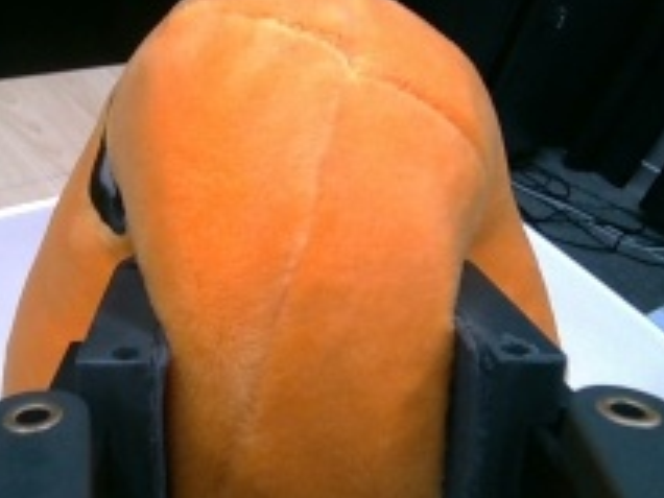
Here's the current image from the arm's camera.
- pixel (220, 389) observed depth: 7.2cm.
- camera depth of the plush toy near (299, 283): 7.3cm.
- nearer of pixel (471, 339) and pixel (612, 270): Pixel (471, 339).
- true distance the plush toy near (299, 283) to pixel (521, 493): 3.3cm.
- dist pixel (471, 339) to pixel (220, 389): 2.8cm.
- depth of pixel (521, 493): 7.7cm.
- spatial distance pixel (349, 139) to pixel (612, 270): 189.9cm.
